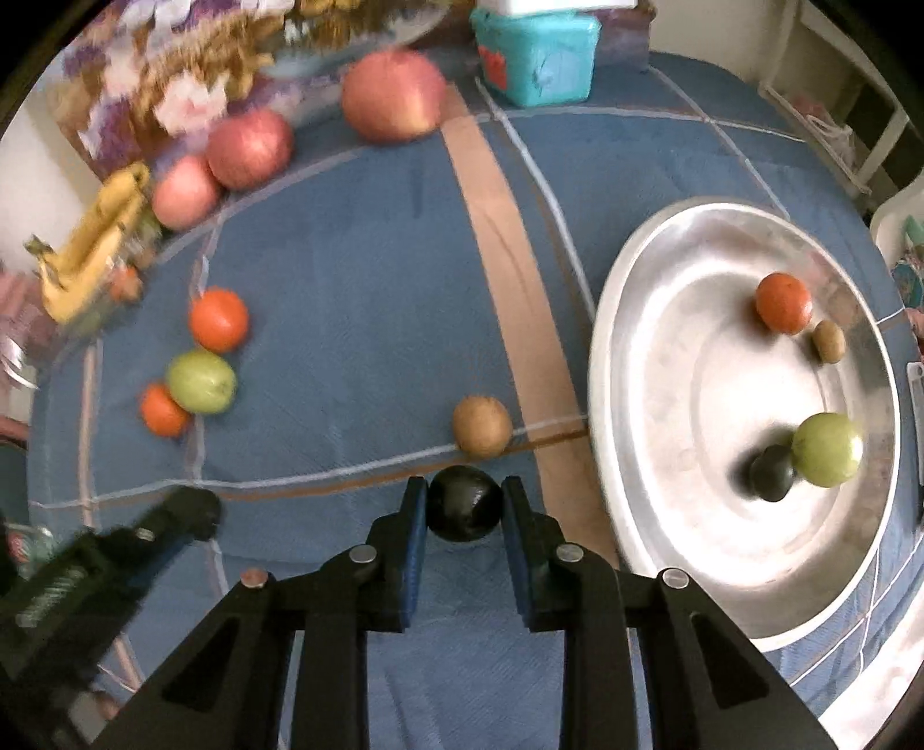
If a robot that mixes up left and right were told to grab the one on the left in this view, which of the green fruit at pixel 200,378 or the small brown fruit at pixel 483,428 would it grab?
Answer: the small brown fruit
Which piece, right or left, would the small brown fruit at pixel 483,428 land in if the picture were sliced top to bottom at a point between the small brown fruit at pixel 483,428 and the green fruit at pixel 200,378?
Answer: right
